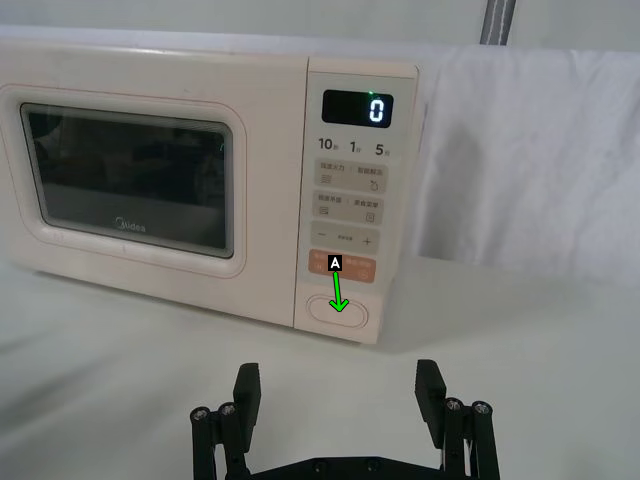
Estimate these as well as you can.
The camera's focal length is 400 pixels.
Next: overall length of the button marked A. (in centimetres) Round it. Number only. 6
